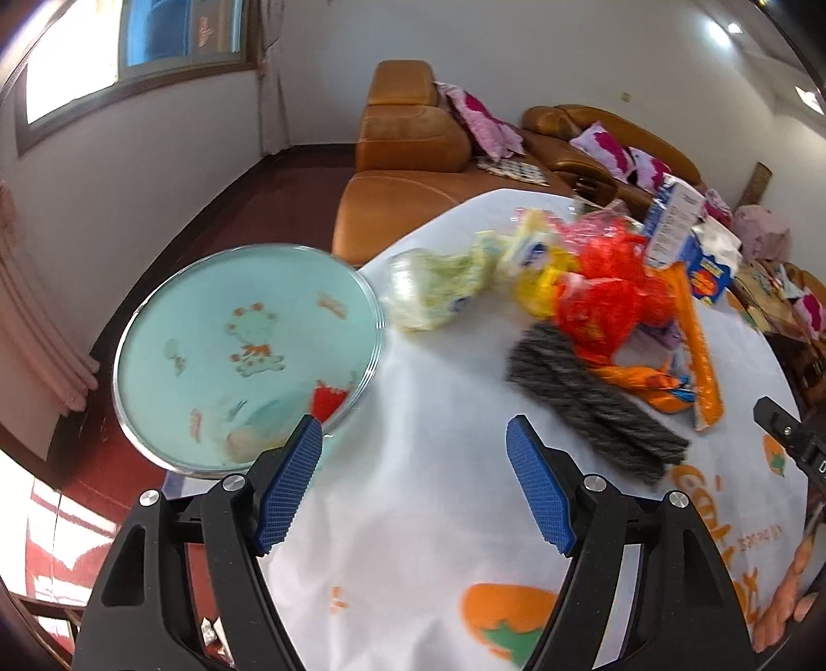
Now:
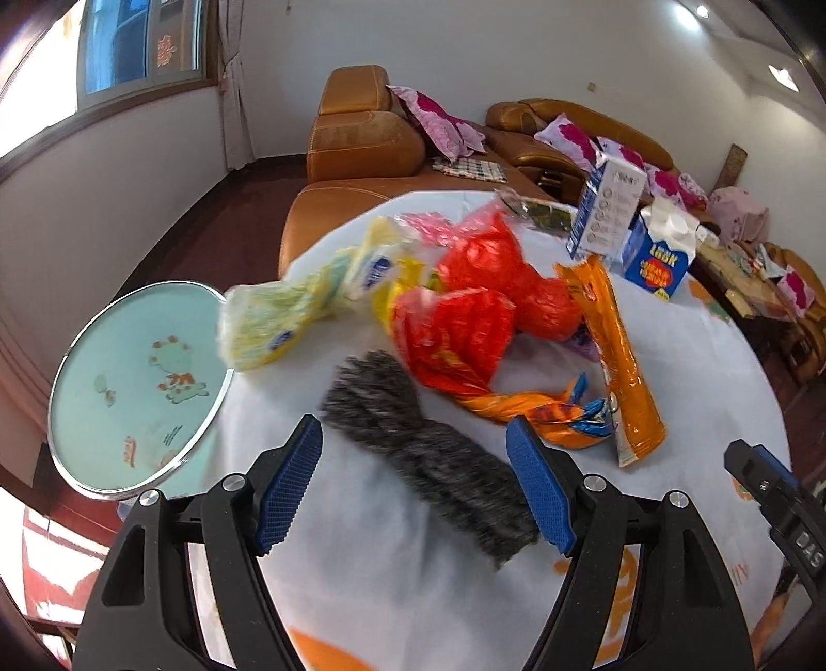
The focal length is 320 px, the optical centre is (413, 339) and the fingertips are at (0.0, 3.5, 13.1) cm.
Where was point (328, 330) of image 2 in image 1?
[478, 302]
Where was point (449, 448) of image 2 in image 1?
[618, 397]
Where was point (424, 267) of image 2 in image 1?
[566, 255]
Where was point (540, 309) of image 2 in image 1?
[651, 300]
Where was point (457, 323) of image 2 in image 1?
[603, 304]
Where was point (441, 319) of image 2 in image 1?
[592, 299]
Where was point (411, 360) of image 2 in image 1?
[565, 331]
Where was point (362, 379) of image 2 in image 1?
[548, 341]
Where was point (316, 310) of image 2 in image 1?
[479, 282]
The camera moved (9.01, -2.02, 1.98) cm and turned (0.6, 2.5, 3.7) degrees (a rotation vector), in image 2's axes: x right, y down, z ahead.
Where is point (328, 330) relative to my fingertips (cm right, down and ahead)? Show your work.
Match in image 1: (478, 302)
Lens distortion: small
With the camera's turn undone = (478, 302) rotated by (-0.6, -2.5, -3.7) degrees = (461, 302)
Shift in x = 461 − 328 = 133 px
Pixels from centre = 461 − 413 = 48 px
Depth = (focal length × move right − pixels from centre × move ahead) ÷ shift = (320 × 9.01 − 48 × 1.98) ÷ 133 = (2883.2 − 95.04) ÷ 133 = 2788.16 ÷ 133 = 21.0 cm
Right of the camera = (x − centre x) × depth ÷ focal length = (328 − 413) × 21.0 ÷ 320 = -5.6 cm
Down from the camera = (y − centre y) × depth ÷ focal length = (330 − 339) × 21.0 ÷ 320 = -0.6 cm
Offset = (right, down, depth) − fingertips = (-5.6, -0.6, 21.0) − (0.0, 3.5, 13.1) = (-5.6, -4.1, 7.9) cm
Between the fingers? no
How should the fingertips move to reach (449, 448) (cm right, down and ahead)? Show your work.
Match in image 1: (618, 397)
Lens distortion: too large to triangulate
Estimated depth ≈ 13.2 cm
Right of the camera ≈ 1.5 cm
Down from the camera ≈ 4.7 cm
Offset = (right, down, depth) − fingertips = (1.5, 4.7, 13.2) − (0.0, 3.5, 13.1) = (1.5, 1.2, 0.1) cm
Between the fingers? maybe
